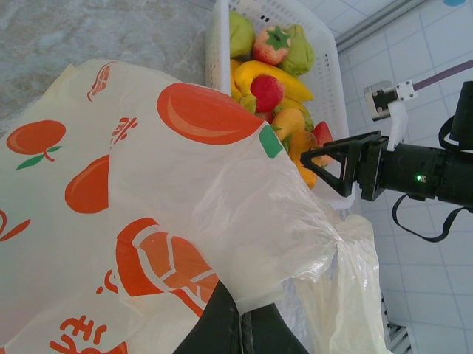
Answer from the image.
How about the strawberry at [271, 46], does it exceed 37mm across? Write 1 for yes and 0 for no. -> 1
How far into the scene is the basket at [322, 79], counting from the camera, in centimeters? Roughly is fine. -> 54cm
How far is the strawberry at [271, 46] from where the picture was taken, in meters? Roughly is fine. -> 0.41m
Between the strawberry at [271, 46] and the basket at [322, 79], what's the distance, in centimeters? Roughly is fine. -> 17cm
